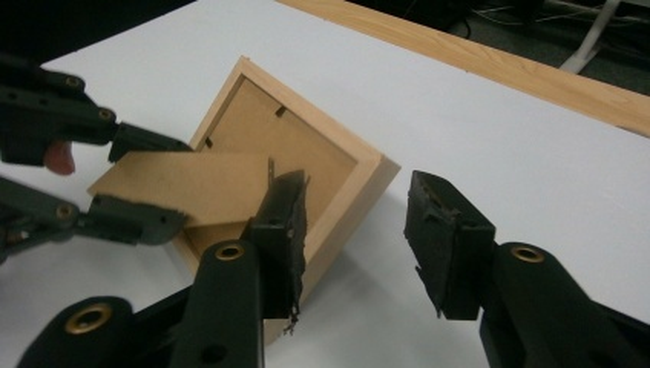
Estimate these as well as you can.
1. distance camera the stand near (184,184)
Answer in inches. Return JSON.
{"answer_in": 6.7}
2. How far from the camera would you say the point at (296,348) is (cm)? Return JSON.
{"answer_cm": 18.4}
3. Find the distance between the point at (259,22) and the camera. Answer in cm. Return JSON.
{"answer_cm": 44.2}
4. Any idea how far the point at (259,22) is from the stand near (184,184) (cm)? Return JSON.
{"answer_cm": 34.7}
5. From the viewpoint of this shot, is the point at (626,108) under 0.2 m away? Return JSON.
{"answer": false}
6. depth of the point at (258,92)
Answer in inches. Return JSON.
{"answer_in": 7.8}
